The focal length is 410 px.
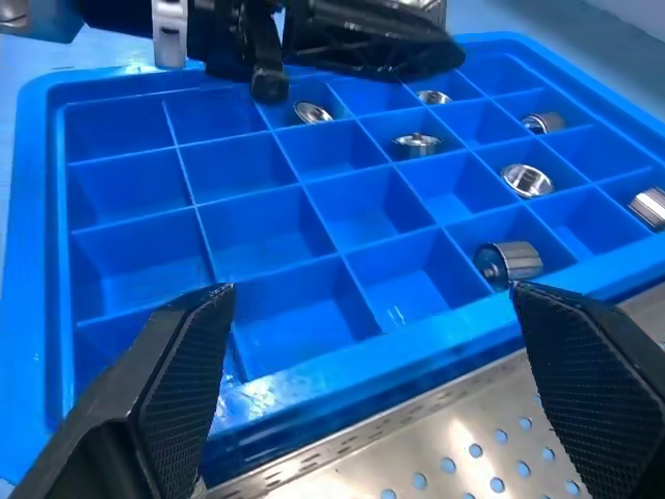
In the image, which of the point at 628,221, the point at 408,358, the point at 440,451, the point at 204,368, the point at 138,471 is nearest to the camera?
the point at 138,471

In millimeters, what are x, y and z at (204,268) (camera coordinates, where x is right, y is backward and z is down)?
(-66, -223, 10)

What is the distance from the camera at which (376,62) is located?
177 millimetres

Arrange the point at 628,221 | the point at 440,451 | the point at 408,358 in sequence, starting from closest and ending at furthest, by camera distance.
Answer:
the point at 408,358 → the point at 440,451 → the point at 628,221

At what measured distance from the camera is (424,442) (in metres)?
0.18

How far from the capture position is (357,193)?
0.25 metres

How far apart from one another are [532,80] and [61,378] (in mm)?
361

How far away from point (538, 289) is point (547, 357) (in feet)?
0.05

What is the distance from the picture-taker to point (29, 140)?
19.9 cm

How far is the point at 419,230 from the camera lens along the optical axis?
0.685 feet

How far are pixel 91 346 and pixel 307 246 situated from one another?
0.389 ft

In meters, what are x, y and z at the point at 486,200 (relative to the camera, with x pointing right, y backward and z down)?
(0.100, -0.255, -0.031)

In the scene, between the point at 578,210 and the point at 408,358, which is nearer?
the point at 408,358

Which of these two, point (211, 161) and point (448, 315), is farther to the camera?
point (211, 161)

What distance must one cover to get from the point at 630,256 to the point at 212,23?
205 mm

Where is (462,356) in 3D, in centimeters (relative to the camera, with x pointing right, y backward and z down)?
(5.5, -16.4, 4.2)

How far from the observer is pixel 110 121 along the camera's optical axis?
0.814 feet

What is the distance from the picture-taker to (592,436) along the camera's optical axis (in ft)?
0.24

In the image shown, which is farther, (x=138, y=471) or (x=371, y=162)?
(x=371, y=162)

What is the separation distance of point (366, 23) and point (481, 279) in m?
0.12

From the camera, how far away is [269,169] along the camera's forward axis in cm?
26.4

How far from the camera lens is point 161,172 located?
0.23 metres

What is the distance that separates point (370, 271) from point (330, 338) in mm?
40
